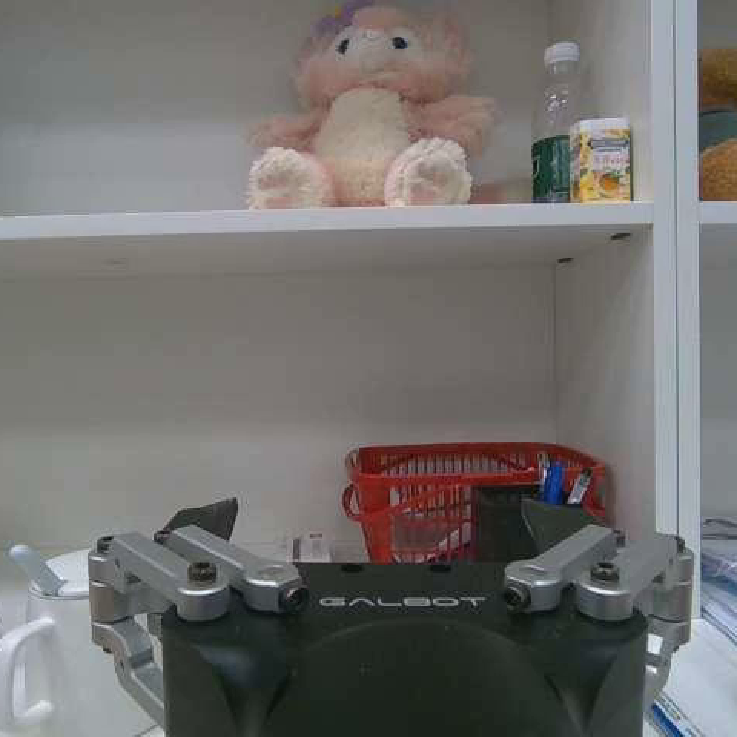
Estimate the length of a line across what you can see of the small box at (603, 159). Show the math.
Physical size ≈ 4.8 cm
Edges: (572, 161), (630, 159)
Size in pixels = √((630 − 572)² + (161 − 159)²) = 58 px
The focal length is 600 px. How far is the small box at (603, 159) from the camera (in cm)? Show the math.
Depth = focal length × physical size ÷ size in pixels = 600 × 4.8 ÷ 58 = 49.7 cm
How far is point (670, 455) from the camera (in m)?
0.493
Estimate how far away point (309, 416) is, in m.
0.727
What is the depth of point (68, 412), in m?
0.724
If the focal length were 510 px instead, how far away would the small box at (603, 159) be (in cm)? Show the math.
Depth = focal length × physical size ÷ size in pixels = 510 × 4.8 ÷ 58 = 42.2 cm
